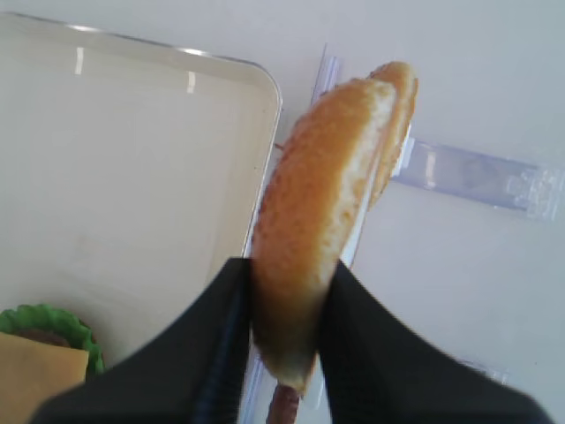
Q: Estimate how far from the lens point (386,246) is.
A: 31.3cm
B: 51.8cm
A: A
Q: Point (160,371) is how far from the camera?
A: 6.6cm
B: 13.5cm
A: A
Q: Estimate how far from the lens point (447,232) is.
A: 217.3cm
B: 30.8cm
C: 113.3cm
D: 59.1cm
A: B
